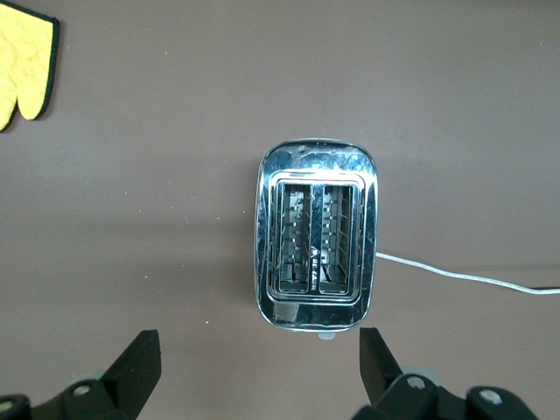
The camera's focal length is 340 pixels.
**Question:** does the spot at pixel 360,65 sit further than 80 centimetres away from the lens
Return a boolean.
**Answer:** False

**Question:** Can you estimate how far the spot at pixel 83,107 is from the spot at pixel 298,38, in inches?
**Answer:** 15.9 inches.

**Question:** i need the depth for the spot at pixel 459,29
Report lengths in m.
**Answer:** 0.571 metres.

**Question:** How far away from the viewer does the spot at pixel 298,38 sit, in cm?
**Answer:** 58.2 centimetres.

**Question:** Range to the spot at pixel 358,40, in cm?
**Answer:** 57.9 centimetres.

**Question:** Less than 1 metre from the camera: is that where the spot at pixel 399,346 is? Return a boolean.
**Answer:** True

